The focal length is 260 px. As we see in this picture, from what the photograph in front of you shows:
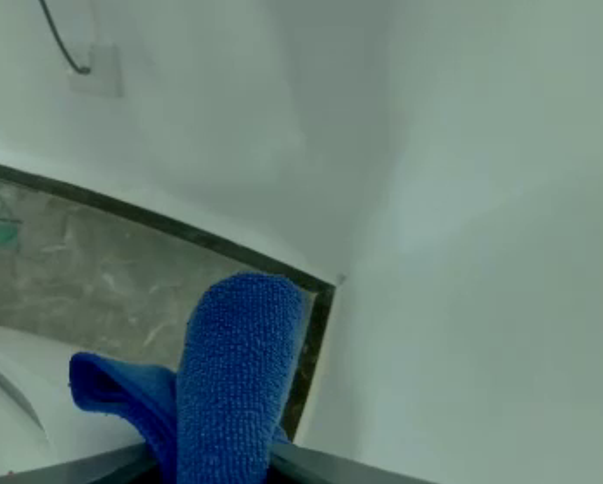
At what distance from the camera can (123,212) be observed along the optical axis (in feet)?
1.773

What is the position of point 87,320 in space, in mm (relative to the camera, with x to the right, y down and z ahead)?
(-469, 154, 433)

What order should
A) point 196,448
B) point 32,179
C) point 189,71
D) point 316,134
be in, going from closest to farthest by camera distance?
point 196,448 → point 189,71 → point 316,134 → point 32,179

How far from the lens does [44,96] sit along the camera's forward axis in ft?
0.966

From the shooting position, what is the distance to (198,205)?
20.87 inches

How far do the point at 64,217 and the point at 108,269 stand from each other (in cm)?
19.1

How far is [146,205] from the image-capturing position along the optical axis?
516mm

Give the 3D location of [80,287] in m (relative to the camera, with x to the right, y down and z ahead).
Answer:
(-0.497, 0.078, 0.453)

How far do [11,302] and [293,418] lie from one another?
29.15 inches

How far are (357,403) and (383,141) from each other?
16.22 inches

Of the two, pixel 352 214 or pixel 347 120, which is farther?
pixel 352 214

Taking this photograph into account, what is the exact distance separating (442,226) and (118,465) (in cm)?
50.8

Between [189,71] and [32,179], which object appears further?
[32,179]

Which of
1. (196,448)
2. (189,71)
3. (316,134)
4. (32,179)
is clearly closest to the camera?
(196,448)

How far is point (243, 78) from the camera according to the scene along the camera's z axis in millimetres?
307

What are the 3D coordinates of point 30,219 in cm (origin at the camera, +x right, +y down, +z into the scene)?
(-65.7, -10.9, 44.5)

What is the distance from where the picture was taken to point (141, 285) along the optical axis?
525 mm

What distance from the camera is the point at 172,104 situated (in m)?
0.337

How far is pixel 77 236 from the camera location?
1.611ft

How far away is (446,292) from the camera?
0.406m

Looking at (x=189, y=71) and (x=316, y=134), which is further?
(x=316, y=134)

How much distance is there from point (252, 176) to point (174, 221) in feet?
0.763

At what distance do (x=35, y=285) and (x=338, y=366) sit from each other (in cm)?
72.7
